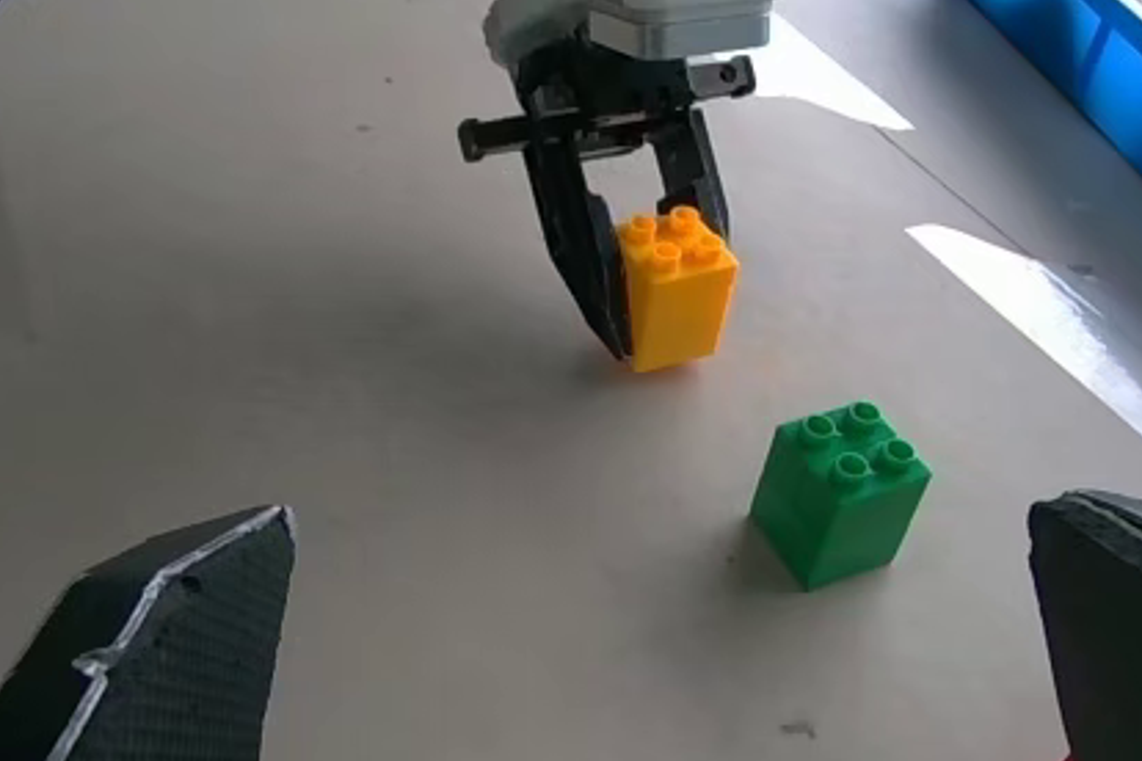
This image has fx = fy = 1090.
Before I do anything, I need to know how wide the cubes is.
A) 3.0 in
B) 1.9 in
B)
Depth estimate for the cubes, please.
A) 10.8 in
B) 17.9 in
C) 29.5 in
A)
